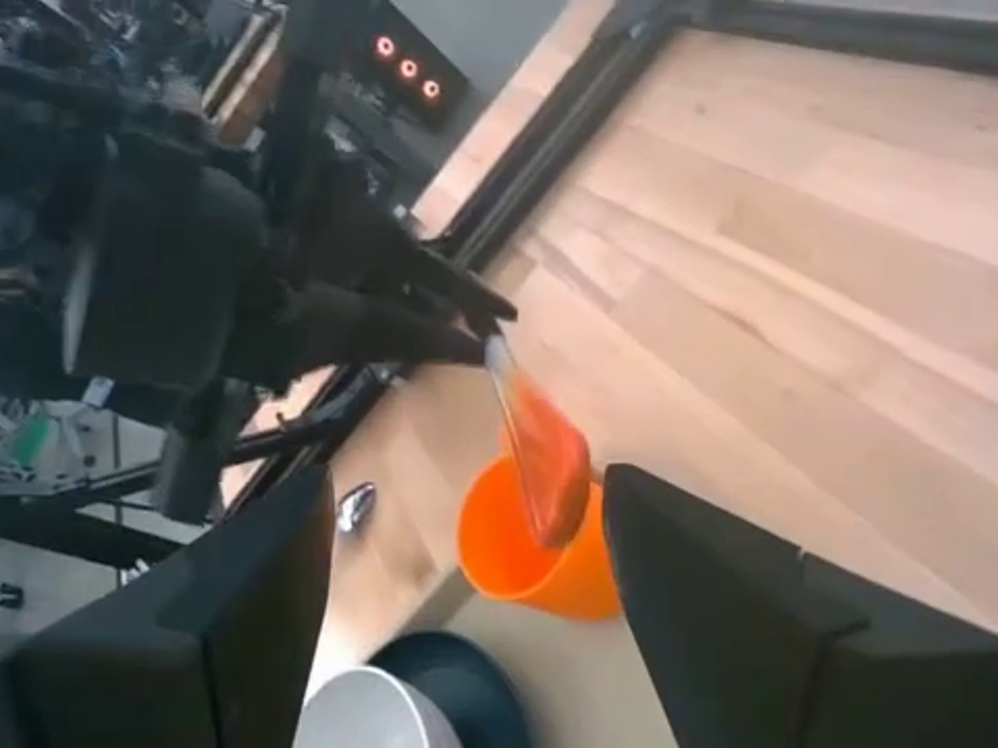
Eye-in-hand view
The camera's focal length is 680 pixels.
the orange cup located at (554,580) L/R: right
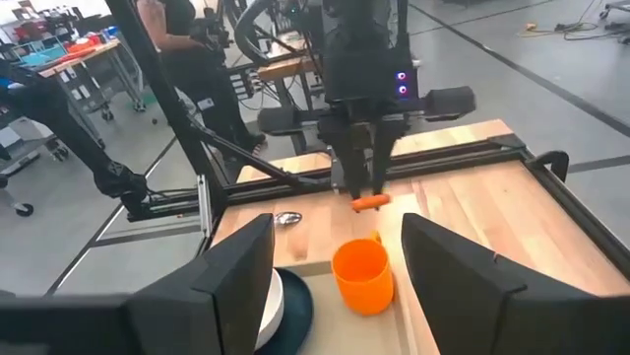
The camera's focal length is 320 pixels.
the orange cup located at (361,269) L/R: right
